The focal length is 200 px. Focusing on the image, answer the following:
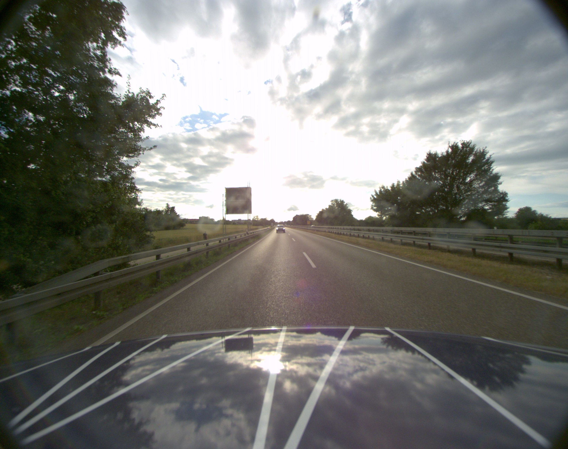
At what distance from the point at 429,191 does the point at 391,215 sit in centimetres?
1614

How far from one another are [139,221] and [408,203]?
33.8m

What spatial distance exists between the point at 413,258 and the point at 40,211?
39.1ft

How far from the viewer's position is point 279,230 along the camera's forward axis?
41.3 meters

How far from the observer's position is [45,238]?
4.85 meters

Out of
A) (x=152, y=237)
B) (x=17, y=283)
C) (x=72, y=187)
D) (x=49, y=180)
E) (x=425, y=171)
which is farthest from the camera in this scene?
(x=425, y=171)

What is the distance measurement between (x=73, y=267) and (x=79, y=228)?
1.14m

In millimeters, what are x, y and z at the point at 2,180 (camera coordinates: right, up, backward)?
(-5809, 950, -4107)

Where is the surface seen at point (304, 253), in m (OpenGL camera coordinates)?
(1.05, -1.51, -11.15)

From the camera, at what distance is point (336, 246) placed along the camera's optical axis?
1382 centimetres

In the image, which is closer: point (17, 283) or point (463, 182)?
point (17, 283)

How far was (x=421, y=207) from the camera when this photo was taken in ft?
98.7

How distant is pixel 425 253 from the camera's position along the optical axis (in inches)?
390

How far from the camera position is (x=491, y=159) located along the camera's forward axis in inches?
863

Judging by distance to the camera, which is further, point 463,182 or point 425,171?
point 425,171

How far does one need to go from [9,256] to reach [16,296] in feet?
6.88

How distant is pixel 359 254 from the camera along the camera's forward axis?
33.3ft

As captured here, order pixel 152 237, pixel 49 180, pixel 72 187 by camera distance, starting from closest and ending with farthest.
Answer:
pixel 49 180 → pixel 72 187 → pixel 152 237

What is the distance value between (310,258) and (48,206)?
8.66m

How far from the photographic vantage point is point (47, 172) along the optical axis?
5117 mm

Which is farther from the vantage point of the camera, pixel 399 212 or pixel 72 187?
pixel 399 212

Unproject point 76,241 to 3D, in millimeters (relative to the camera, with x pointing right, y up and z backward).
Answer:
(-5946, -418, -5694)

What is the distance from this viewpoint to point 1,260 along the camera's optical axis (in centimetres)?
401
